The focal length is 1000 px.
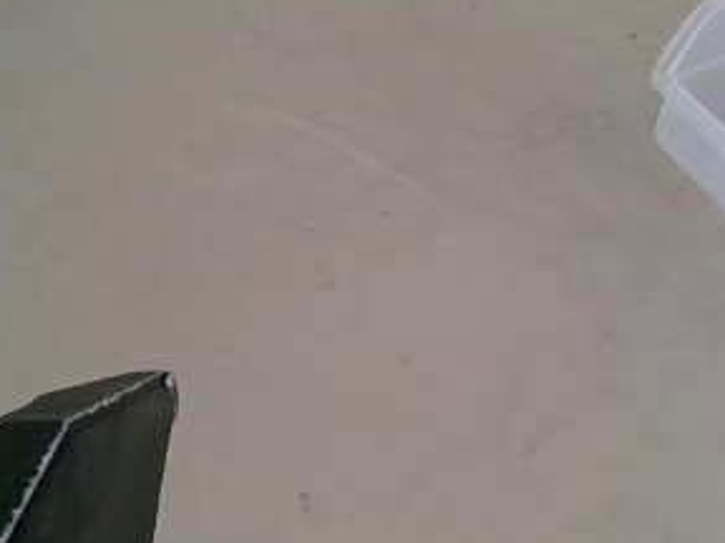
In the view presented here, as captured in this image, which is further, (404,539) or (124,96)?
(124,96)

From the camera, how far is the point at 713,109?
1.024ft

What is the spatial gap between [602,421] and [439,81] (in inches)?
4.94

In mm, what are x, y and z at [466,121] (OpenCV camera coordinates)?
(32, -46, 306)

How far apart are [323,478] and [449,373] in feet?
0.142

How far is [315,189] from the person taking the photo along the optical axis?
0.928 feet

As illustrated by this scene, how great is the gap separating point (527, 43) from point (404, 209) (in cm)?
8.8

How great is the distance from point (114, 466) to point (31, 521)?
18 mm

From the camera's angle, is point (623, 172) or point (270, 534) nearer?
point (270, 534)

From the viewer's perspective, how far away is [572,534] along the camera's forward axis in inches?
8.83

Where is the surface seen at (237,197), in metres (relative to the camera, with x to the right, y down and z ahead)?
(-0.034, -0.020, 0.278)

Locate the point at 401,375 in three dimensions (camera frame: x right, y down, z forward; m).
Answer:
(0.010, 0.026, 0.247)

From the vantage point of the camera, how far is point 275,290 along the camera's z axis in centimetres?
26.0

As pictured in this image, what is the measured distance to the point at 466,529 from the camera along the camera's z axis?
0.223 metres

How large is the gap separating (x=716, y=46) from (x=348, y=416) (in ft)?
0.525

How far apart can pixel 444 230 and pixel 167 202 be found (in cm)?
7.6

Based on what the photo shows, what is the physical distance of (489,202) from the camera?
0.938 ft

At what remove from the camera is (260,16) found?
12.88 inches

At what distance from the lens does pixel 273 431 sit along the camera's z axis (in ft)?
0.768

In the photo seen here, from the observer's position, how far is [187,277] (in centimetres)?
26.0
